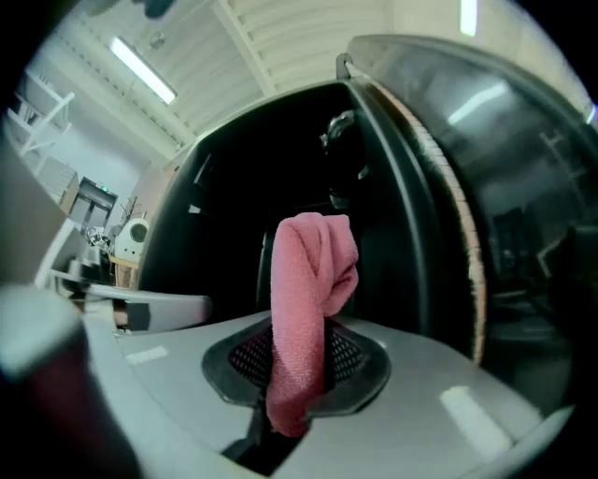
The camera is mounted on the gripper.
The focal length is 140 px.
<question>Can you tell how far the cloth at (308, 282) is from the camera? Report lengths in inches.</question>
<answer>3.3 in from the camera.</answer>
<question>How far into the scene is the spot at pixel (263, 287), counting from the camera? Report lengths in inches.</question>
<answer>Approximately 15.8 in.</answer>
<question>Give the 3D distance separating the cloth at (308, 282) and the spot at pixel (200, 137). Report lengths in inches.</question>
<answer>Somewhere around 14.8 in.</answer>
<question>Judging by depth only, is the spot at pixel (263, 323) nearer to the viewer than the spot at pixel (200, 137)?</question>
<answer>yes</answer>
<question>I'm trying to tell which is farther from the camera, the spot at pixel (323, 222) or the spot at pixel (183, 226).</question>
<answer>I think the spot at pixel (183, 226).</answer>
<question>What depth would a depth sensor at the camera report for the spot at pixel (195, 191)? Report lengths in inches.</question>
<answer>Somewhere near 9.5 in.</answer>
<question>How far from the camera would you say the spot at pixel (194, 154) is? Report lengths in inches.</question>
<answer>Roughly 9.1 in.</answer>
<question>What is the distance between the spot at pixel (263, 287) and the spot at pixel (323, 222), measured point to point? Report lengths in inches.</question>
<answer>They're about 14.1 in apart.</answer>
